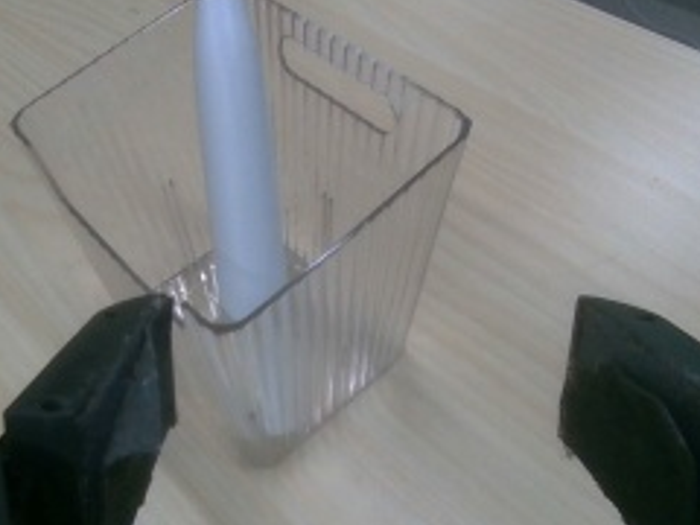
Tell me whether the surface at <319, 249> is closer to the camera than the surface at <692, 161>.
yes
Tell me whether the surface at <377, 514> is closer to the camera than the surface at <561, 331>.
yes
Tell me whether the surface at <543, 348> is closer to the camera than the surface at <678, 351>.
no
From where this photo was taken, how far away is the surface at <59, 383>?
2.7 inches
